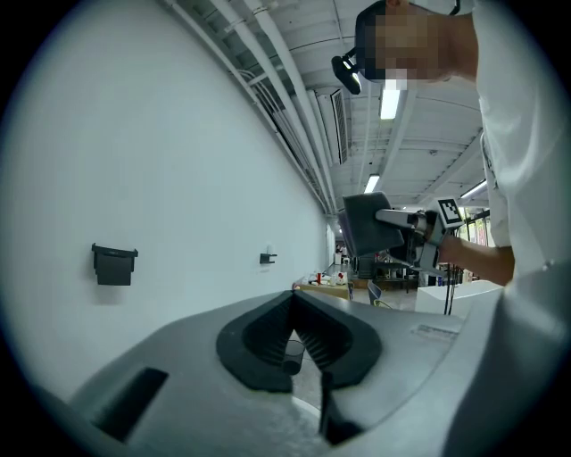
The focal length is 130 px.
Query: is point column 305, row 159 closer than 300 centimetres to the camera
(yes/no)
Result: yes
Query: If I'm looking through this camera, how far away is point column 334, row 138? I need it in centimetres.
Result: roughly 160.8 centimetres
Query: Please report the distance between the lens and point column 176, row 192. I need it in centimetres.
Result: roughly 56.0 centimetres
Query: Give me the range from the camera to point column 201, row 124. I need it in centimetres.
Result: roughly 63.7 centimetres
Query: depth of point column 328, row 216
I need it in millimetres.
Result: roughly 4168 millimetres
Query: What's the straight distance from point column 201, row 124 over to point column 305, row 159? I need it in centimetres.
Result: roughly 169.2 centimetres
